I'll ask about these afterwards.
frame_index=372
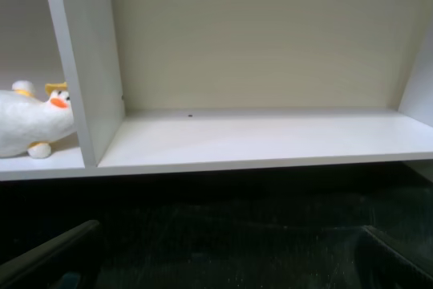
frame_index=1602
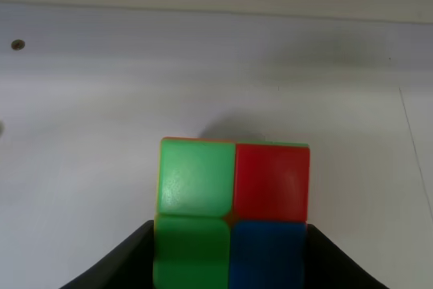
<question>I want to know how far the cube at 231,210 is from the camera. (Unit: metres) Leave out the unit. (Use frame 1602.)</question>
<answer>0.084</answer>
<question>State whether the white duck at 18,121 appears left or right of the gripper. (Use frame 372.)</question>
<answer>left</answer>
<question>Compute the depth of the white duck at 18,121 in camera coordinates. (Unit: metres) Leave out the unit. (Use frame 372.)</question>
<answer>0.282</answer>
